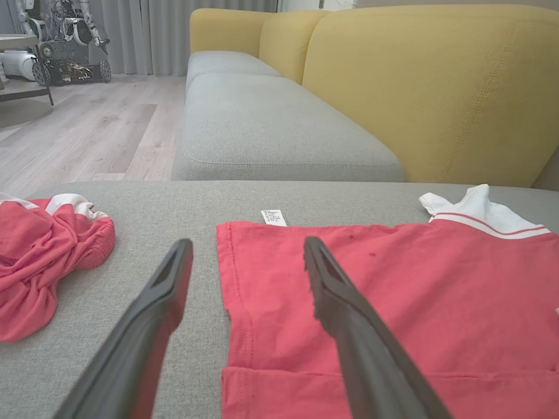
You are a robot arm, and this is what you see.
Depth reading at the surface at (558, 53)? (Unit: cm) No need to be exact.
59 cm.
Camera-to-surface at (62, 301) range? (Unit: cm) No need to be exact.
23 cm.
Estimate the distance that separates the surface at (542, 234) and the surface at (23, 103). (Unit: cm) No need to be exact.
282 cm.
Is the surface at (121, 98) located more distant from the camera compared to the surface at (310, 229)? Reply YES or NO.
YES.
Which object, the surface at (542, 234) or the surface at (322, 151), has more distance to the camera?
The surface at (322, 151).
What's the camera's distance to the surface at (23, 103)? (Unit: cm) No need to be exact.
189 cm.
